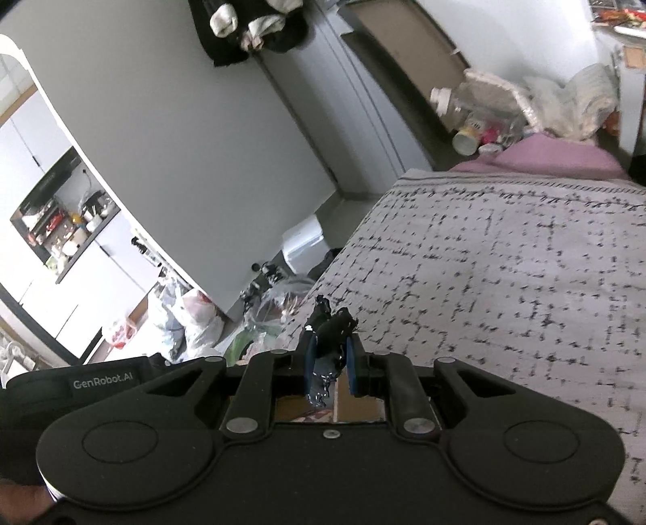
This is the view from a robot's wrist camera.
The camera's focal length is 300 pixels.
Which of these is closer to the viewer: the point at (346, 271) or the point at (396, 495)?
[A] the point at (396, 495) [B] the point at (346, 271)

[A] the point at (396, 495)

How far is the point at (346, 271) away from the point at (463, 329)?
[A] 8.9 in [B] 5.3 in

[A] 8.9 in

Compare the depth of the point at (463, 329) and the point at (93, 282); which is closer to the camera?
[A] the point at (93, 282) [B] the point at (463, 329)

[B] the point at (463, 329)

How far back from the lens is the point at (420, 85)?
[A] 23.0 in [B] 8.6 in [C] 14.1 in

[A] 23.0 in

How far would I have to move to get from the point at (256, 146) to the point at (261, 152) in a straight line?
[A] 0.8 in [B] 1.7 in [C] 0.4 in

[B] 1.7 in

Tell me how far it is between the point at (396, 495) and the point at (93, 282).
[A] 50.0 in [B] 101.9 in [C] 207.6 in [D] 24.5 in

[B] 101.9 in

